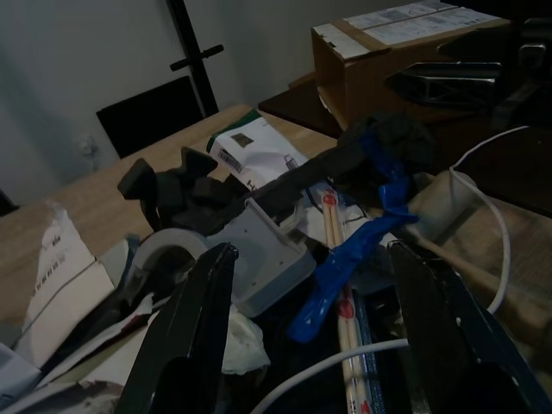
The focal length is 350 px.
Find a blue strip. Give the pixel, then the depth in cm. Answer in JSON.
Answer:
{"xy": [345, 262], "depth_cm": 19.4}

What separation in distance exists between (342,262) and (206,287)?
0.124 meters

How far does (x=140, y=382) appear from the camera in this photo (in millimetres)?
61

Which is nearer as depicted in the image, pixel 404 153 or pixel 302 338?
pixel 302 338

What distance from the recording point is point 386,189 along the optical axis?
0.249 metres

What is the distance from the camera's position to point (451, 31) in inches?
17.19

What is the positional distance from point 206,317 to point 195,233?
11.6cm

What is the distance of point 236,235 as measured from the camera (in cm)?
21.2

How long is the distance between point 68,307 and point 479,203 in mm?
342

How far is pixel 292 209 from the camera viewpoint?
0.251 metres

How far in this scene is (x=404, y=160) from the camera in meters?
0.295

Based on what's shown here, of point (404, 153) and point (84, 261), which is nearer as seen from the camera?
point (84, 261)

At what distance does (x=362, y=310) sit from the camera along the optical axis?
190 millimetres

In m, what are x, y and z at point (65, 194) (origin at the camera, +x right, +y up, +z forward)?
(-0.326, 0.010, 0.511)

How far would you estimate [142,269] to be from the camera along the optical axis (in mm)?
190

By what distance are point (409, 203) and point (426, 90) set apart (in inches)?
4.09

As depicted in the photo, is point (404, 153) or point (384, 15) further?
point (384, 15)

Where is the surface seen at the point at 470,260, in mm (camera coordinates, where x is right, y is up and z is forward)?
(151, -47, 279)
